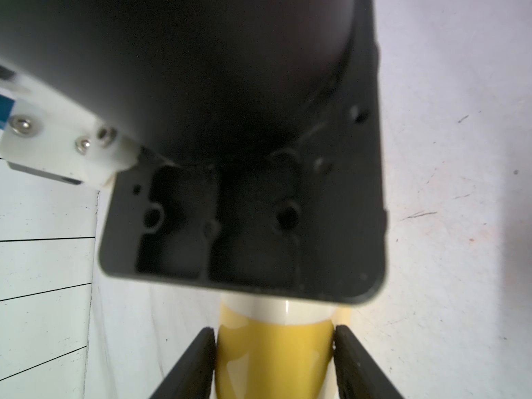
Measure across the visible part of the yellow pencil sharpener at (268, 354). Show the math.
True size ~ 4.0 cm
Edge pixels: (218, 350), (331, 360)
Apparent size = sqrt((331 - 218)**2 + (360 - 350)**2) = 113 px
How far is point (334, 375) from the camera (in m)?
0.086
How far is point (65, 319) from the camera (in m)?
0.271
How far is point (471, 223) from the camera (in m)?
0.112
